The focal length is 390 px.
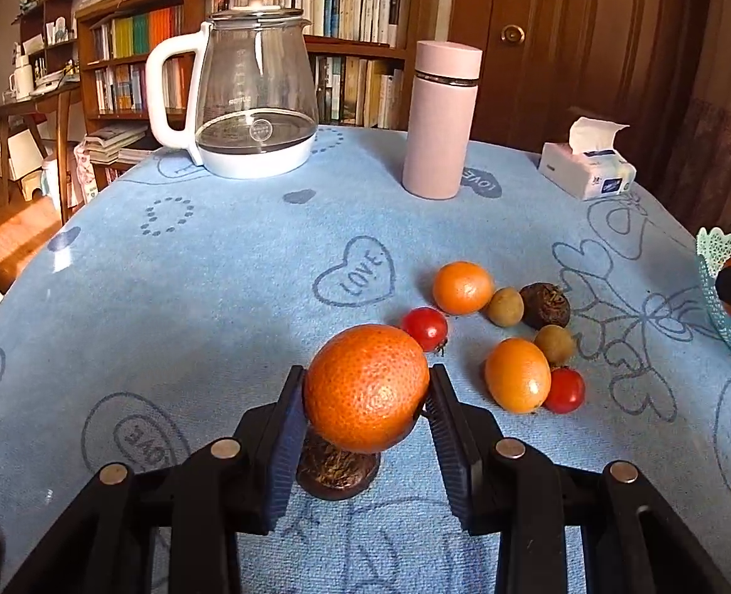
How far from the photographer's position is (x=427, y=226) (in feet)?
1.134

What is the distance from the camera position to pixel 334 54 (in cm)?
100.7

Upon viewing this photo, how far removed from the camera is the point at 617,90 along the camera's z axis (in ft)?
2.945

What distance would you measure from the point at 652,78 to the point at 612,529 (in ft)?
4.480

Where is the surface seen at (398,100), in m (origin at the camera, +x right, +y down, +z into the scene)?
(0.094, -0.568, 1.014)

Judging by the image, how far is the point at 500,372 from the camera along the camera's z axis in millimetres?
202

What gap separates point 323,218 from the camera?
1.114 feet

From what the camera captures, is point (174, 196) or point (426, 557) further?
point (174, 196)

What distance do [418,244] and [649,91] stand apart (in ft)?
3.854

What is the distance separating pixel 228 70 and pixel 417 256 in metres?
0.279

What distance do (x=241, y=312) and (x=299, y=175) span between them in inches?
8.32

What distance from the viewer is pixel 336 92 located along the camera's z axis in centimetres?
108.3

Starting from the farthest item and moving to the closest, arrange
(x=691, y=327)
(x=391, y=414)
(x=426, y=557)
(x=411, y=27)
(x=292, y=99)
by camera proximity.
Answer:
1. (x=411, y=27)
2. (x=292, y=99)
3. (x=691, y=327)
4. (x=426, y=557)
5. (x=391, y=414)

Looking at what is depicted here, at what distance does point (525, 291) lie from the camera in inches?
10.53

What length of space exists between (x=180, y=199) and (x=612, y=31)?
49.79 inches

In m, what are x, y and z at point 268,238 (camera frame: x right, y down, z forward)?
(-0.080, -0.048, 0.312)

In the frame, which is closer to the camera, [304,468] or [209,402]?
[304,468]

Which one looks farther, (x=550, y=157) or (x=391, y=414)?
(x=550, y=157)

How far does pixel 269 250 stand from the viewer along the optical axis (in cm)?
30.0

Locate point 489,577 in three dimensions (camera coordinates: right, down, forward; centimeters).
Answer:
(5.5, 12.7, 13.3)

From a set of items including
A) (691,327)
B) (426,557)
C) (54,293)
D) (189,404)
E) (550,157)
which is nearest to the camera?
(426,557)

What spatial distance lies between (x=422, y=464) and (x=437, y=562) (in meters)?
0.054

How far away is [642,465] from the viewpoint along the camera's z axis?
0.174m
